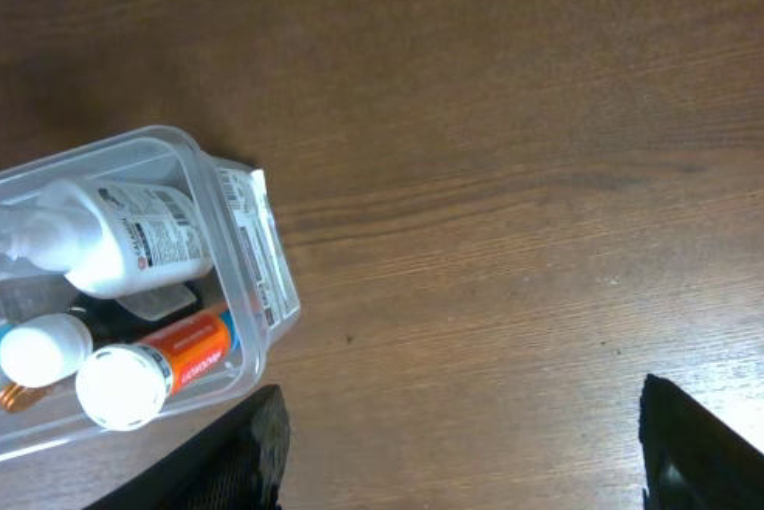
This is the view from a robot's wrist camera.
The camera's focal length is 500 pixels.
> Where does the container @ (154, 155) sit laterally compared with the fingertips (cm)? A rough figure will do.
Left by 14 centimetres
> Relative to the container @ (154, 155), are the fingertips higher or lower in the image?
Lower
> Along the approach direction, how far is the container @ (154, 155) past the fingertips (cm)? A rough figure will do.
16 centimetres
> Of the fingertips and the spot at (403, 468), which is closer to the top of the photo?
The fingertips
